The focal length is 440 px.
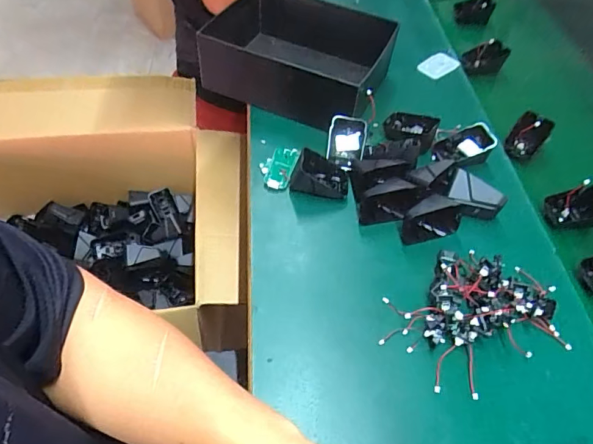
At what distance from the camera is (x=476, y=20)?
0.77 meters

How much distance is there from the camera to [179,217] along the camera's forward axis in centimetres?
86.8

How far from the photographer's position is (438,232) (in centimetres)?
50.1

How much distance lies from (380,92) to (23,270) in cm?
57.7

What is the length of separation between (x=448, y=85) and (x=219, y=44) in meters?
0.37

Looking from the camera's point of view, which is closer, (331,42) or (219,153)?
(331,42)

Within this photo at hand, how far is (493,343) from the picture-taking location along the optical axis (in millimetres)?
421

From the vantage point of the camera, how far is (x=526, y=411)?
38.8cm

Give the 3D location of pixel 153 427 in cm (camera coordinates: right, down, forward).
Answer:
(-10.7, 15.4, 32.7)

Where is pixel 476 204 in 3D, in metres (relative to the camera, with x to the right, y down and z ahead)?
(0.202, -0.020, 0.488)

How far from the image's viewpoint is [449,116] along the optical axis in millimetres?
731

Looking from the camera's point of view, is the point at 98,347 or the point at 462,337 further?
the point at 462,337

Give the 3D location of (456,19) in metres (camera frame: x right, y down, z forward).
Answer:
(0.286, -0.363, 0.782)

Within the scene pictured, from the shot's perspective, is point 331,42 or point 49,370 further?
point 331,42

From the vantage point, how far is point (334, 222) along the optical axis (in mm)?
510

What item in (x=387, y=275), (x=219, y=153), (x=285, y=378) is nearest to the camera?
(x=285, y=378)

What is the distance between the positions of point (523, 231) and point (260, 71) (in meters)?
0.37

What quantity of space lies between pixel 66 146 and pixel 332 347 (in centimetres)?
60.9

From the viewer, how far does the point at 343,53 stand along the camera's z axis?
2.276 feet

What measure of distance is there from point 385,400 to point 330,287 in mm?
122

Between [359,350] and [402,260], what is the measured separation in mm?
115

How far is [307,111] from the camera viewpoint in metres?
0.58

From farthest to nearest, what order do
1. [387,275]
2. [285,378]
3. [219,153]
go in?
[219,153], [387,275], [285,378]
